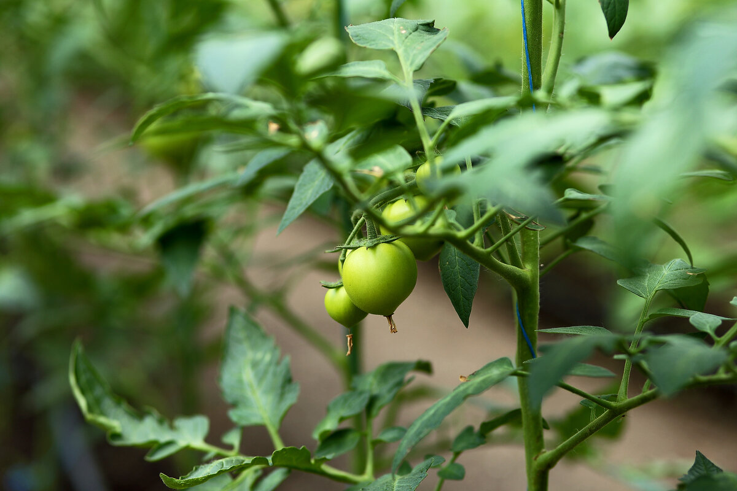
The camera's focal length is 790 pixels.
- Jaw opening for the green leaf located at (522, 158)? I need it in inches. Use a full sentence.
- To fit around the green leaf located at (522, 158), the fingers should spread 1.9 in.
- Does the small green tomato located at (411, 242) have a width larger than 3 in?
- Nope.
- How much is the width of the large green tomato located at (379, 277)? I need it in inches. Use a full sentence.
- Measured across, the large green tomato located at (379, 277) comes to 1.7 in.
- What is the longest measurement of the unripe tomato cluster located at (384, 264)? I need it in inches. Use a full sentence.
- The actual length of the unripe tomato cluster located at (384, 264) is close to 4.5 in.
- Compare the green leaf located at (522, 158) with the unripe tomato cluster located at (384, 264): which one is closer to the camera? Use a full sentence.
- Comparing the green leaf located at (522, 158) and the unripe tomato cluster located at (384, 264), the smaller distance from the camera belongs to the green leaf.
